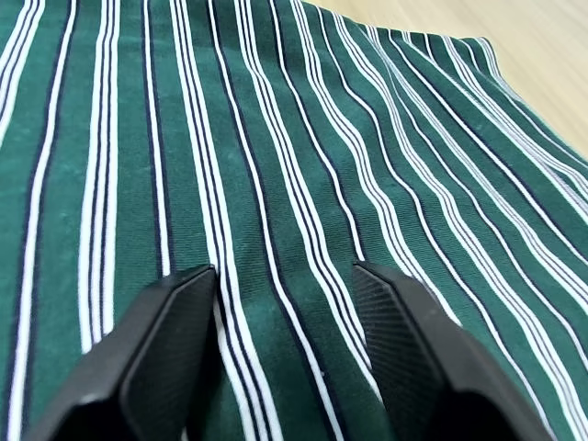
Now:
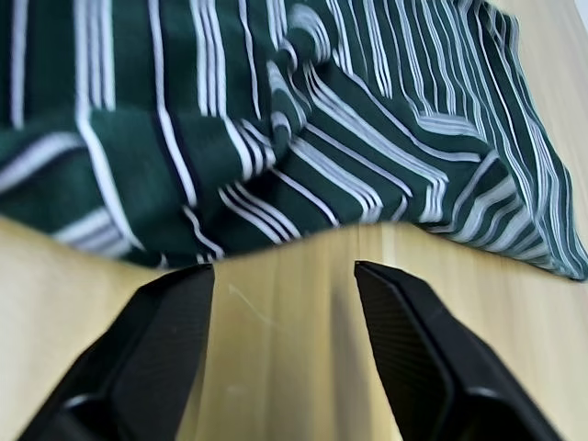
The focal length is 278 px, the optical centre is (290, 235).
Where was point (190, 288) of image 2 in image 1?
on the gripper
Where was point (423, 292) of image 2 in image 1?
on the gripper
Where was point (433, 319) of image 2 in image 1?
on the gripper
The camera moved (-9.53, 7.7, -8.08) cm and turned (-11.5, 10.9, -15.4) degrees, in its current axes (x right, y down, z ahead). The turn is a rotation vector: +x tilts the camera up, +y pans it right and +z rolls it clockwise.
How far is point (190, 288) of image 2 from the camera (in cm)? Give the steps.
In image 1: it moves with the camera, so can't triangulate
Estimated depth ≈ 8.0 cm
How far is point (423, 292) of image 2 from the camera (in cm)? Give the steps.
In image 1: it moves with the camera, so can't triangulate
Estimated depth ≈ 6.9 cm
